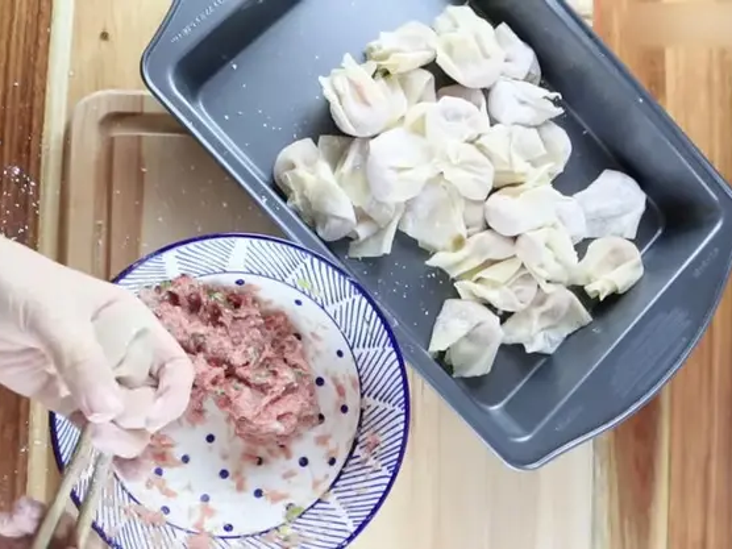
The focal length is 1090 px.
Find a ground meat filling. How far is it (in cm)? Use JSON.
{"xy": [240, 358], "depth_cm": 78.7}
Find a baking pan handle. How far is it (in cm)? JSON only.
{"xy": [648, 349], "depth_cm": 80.8}
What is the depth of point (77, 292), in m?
0.79
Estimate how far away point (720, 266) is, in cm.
80.4
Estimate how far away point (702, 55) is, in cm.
83.3
